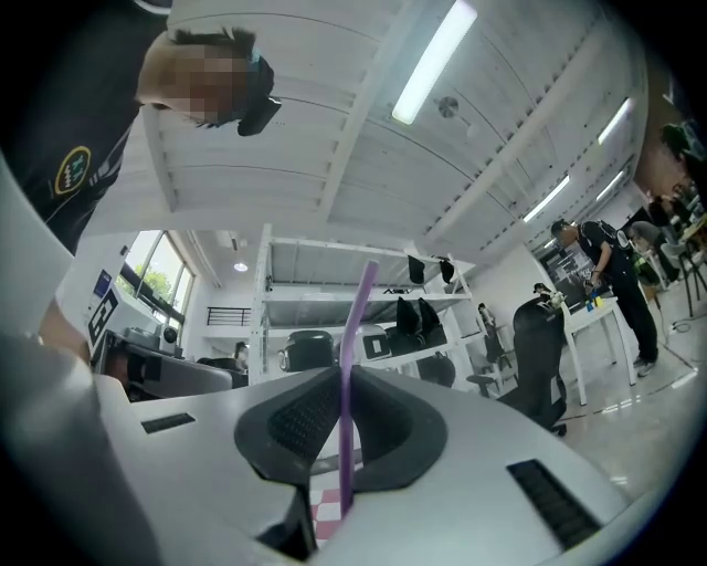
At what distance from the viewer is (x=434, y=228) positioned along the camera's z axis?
8.716ft

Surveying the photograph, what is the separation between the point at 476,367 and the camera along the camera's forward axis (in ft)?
5.396

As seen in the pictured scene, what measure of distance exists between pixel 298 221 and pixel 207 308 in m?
6.557

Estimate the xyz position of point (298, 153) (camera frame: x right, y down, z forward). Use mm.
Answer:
(-552, -1305, 1389)

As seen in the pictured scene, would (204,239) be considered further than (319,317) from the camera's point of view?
Yes

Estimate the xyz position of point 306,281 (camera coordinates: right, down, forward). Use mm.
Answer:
(-460, -16, 1595)

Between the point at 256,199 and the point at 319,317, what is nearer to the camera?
the point at 319,317

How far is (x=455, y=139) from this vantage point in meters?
1.384

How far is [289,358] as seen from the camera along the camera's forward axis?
0.879 metres

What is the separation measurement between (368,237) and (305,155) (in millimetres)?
1305

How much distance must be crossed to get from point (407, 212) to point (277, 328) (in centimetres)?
228.4

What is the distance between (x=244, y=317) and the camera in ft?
19.590

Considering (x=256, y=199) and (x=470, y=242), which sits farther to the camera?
(x=470, y=242)

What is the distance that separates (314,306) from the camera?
1.055m

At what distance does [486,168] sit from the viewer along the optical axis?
1.690 metres

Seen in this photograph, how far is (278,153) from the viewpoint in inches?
52.65

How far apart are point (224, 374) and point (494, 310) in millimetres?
5532

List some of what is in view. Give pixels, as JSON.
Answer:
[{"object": "purple straw", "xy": [346, 431]}]
